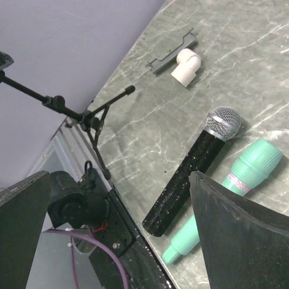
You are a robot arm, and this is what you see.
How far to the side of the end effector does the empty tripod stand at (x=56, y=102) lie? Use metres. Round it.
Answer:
left 0.12 m
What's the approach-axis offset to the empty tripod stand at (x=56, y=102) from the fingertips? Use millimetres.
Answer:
about 259 mm
